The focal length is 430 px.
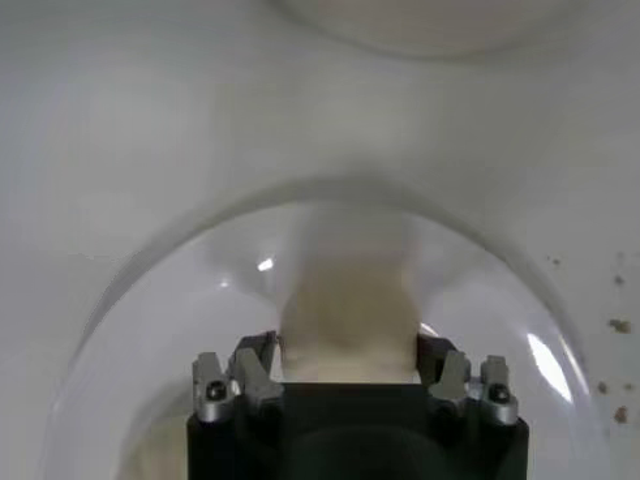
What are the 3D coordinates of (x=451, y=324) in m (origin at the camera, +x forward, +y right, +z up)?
(0.282, 0.087, -0.056)

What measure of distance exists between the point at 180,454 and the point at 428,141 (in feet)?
0.862

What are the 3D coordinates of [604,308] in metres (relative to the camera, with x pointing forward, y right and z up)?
(0.297, 0.200, -0.048)

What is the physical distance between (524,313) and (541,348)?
2.6cm

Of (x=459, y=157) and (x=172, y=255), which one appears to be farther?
(x=459, y=157)

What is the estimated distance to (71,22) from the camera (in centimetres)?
30.0

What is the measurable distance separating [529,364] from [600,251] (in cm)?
9.9

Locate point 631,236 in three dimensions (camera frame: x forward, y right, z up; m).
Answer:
(0.304, 0.225, 0.002)

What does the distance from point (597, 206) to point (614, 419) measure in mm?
148

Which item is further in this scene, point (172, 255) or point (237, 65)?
point (237, 65)

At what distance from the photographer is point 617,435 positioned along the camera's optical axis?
0.287 meters

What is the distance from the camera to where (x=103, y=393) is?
10.16 inches

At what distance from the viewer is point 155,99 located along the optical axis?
0.296 meters

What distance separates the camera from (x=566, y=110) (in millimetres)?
313

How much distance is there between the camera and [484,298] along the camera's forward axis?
28.4 cm

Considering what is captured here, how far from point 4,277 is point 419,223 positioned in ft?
0.890

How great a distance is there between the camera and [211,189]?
290mm

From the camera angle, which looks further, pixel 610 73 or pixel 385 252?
pixel 610 73

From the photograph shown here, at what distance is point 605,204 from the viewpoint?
12.06 inches

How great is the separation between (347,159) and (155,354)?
0.588 ft

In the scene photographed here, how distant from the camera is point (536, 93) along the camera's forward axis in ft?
1.028
